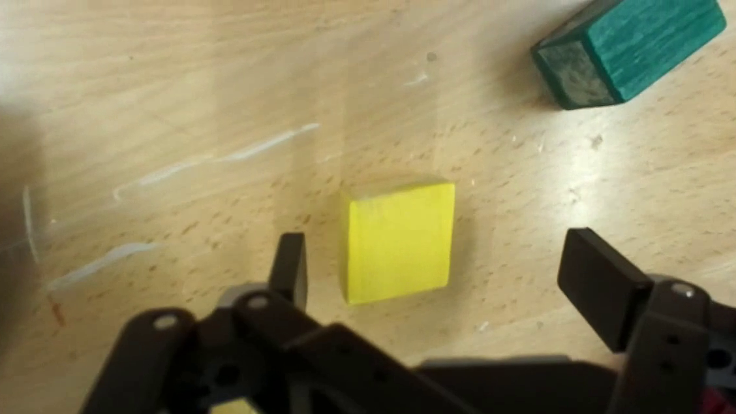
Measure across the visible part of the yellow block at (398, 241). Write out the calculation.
Actual span ≈ 4.0 cm
Endpoints: (342, 241), (451, 241)
Span in pixels = 451 − 342 = 109 px
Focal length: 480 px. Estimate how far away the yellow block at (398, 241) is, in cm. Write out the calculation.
Distance from the camera = focal length × actual span / span in pixels = 480 × 4.0 / 109 = 17.6 cm
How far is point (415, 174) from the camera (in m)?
0.199
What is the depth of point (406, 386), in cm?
7.8
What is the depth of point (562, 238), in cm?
20.7
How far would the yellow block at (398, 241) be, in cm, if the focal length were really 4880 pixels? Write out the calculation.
Distance from the camera = focal length × actual span / span in pixels = 4880 × 4.0 / 109 = 179.1 cm
